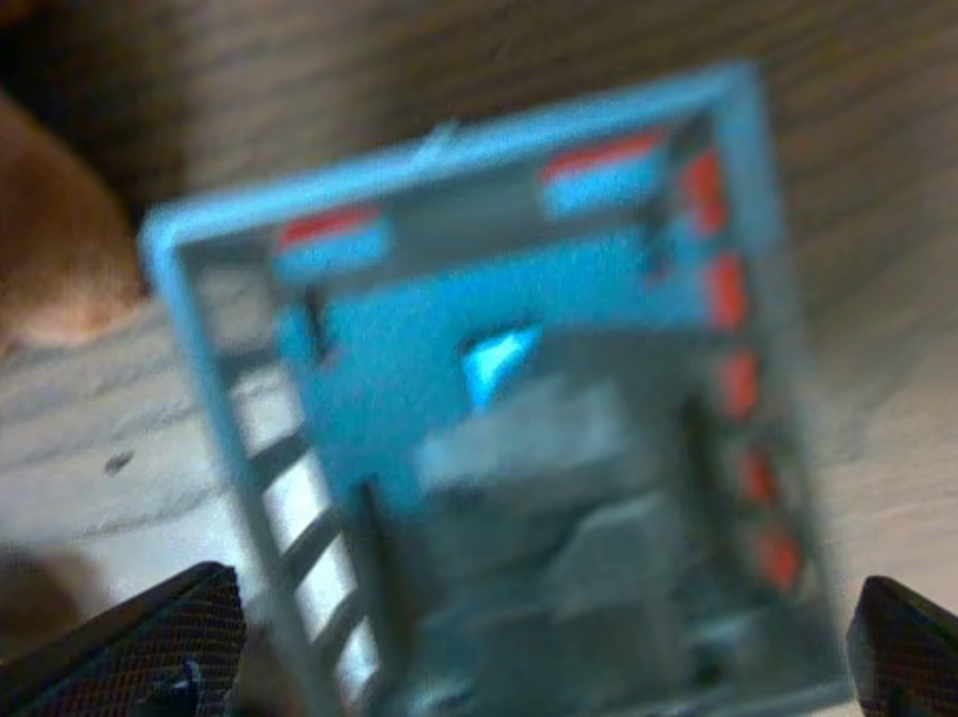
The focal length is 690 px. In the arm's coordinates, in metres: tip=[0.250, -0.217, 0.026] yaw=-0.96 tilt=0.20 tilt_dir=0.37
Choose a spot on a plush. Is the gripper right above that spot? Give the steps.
Plush: at (1, 241)
Going straight down, the gripper lands at: (527, 514)
Gap right in the picture ≈ -0.068 m
Gap up in the picture ≈ 0.053 m
Picture right, in the arm's axes = (cos(yaw), sin(yaw)) = (cos(-0.96), sin(-0.96)) = (0.574, -0.819)
Picture up, in the arm's axes = (-sin(yaw), cos(yaw)) = (0.819, 0.574)
Move = gap right × picture right + gap up × picture up = -0.068 × (0.574, -0.819) + 0.053 × (0.819, 0.574) = (0.004, 0.086) m
Goal = tip + move = (0.250, -0.217) + (0.004, 0.086) = (0.254, -0.131) m
Length of the move = √(0.004² + 0.086²) = 0.086 m
Lined up (within 0.02 m)? 0.086 ≥ 0.02, so no
